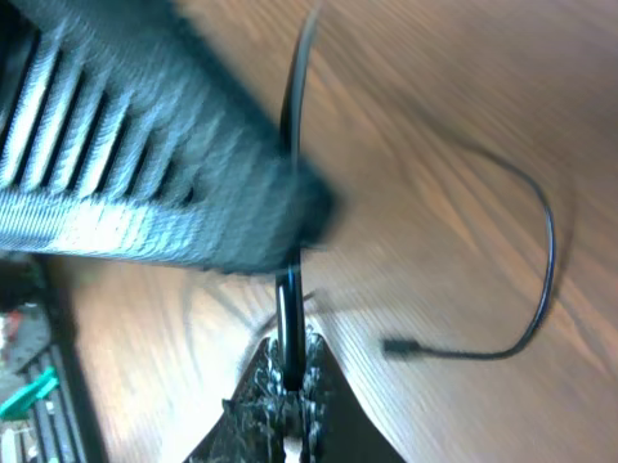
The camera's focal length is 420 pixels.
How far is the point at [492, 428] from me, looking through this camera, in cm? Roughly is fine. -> 28 centimeters
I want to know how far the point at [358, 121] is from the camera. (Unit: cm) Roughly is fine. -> 41 centimeters
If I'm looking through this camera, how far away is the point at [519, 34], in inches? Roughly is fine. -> 15 inches
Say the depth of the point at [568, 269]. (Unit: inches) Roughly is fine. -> 12 inches
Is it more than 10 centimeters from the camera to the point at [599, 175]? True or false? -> True
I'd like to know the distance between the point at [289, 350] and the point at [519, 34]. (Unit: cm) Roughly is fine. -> 39 centimeters
